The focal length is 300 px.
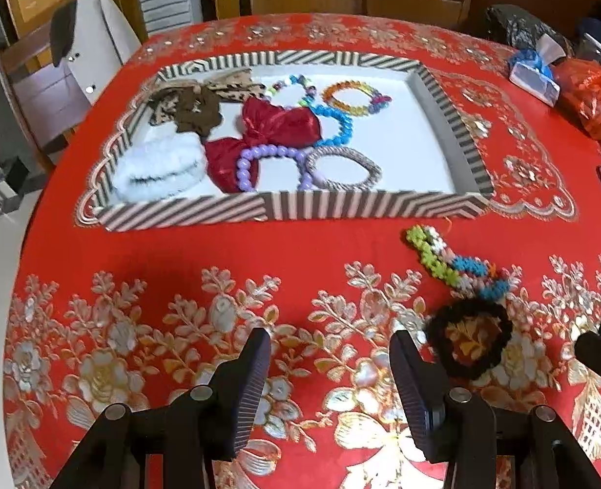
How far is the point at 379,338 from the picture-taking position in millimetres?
187

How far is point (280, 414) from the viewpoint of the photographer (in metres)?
0.16

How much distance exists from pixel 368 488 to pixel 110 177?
310 mm

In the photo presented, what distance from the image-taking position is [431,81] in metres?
0.29

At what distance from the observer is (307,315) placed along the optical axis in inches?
7.70

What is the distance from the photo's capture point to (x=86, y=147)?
0.961 ft

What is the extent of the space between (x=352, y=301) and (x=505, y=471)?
177 mm

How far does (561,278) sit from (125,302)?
381 mm

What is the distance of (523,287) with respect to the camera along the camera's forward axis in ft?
0.66

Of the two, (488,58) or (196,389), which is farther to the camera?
(488,58)

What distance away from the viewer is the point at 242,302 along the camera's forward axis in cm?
20.0

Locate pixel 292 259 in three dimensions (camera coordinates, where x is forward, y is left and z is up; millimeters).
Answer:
(216, 6, -11)

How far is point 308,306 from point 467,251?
13.8 cm

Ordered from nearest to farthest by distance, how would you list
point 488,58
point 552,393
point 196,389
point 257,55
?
point 196,389
point 552,393
point 257,55
point 488,58

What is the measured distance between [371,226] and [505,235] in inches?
5.10

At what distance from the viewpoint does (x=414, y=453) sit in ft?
0.48

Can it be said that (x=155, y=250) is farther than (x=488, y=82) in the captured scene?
No

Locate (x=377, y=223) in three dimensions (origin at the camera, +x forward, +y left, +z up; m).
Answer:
(0.230, -0.060, 0.017)

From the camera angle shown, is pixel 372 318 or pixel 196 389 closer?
pixel 196 389

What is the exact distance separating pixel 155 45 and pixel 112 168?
0.40 m

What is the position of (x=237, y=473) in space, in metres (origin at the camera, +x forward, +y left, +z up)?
(0.144, 0.043, -0.139)

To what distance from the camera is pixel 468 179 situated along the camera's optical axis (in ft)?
0.77

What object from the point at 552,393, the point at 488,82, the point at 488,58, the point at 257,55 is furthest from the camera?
the point at 488,58
